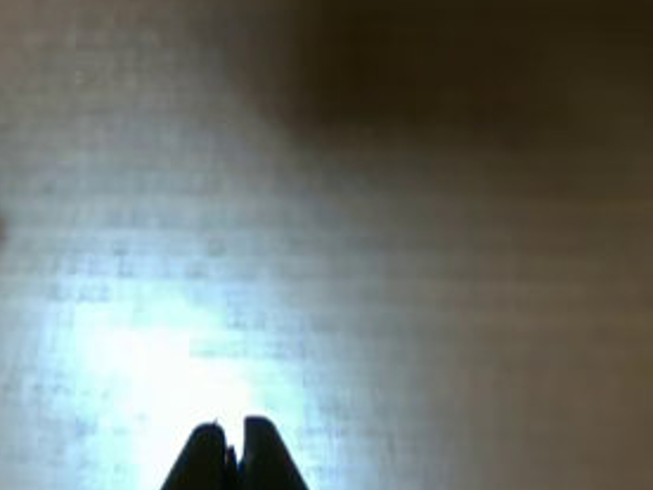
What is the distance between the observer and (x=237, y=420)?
6.07 inches

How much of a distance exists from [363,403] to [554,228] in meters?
0.048

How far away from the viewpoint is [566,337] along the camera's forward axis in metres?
0.149

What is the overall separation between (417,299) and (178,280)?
0.045 meters

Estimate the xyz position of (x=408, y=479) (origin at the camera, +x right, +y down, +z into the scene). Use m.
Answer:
(0.015, 0.046, 0.158)

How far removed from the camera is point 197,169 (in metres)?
0.139

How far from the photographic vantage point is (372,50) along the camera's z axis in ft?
0.436

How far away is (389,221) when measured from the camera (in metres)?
0.142

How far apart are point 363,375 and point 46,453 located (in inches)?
2.68

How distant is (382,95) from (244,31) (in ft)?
0.086

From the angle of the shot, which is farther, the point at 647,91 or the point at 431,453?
the point at 431,453

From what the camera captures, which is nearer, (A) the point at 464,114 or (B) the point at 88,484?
(A) the point at 464,114

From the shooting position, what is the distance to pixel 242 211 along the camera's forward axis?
0.463 ft

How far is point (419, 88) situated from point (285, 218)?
1.30 inches

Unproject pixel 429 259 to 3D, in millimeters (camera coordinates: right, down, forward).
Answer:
(18, 2, 144)

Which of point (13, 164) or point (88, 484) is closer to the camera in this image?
point (13, 164)

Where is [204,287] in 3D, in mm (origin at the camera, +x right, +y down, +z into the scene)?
(-24, 8, 146)

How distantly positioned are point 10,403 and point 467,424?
0.300ft

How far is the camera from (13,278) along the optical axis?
0.145 metres

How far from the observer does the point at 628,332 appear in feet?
0.487

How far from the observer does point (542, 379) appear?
151mm
